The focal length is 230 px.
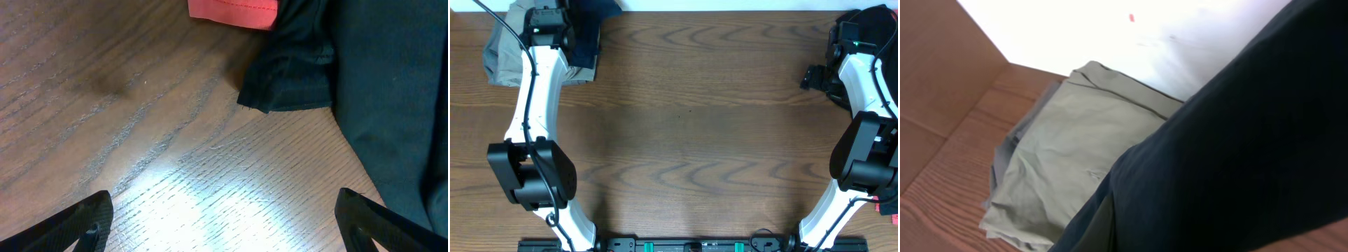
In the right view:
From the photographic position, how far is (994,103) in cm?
48.3

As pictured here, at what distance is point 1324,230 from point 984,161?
533 millimetres

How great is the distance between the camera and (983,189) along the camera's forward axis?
39.0 centimetres

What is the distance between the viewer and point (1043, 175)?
12.89 inches

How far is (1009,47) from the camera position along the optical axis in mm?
474

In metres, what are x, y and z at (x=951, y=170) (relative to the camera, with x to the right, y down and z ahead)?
(-0.326, 0.081, 0.421)

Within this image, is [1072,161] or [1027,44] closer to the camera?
[1072,161]

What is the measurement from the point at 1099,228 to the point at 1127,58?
12.24 inches

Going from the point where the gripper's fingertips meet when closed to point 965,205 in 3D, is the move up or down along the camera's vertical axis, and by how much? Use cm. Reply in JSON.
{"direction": "down", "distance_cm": 10.0}

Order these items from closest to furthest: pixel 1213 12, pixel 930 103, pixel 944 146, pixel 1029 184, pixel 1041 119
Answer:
pixel 1213 12, pixel 1029 184, pixel 1041 119, pixel 930 103, pixel 944 146

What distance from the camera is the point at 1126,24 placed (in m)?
0.290

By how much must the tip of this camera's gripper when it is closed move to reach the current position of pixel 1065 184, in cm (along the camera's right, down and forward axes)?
(-8.2, 4.7, 22.4)

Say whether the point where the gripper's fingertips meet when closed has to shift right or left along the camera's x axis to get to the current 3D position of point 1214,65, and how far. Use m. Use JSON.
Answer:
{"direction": "right", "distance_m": 0.113}

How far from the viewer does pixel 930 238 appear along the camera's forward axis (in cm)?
36.3

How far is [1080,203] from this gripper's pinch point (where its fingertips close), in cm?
23.1

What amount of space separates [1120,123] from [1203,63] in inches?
5.48

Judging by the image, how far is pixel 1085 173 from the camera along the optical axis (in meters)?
0.321

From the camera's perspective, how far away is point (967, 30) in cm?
43.2

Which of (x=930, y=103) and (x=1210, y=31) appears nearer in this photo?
(x=1210, y=31)

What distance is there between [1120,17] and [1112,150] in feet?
0.576

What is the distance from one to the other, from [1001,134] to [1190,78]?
0.362 meters

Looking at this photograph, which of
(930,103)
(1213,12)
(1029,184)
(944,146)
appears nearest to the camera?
(1213,12)

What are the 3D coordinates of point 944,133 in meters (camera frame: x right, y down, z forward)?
(-0.366, 0.015, 0.454)

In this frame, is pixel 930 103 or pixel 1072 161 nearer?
pixel 1072 161

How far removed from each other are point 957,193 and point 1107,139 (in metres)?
0.294

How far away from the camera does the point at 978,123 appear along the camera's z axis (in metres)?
0.464

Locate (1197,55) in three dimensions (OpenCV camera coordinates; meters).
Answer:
(0.091, -0.089, 0.284)
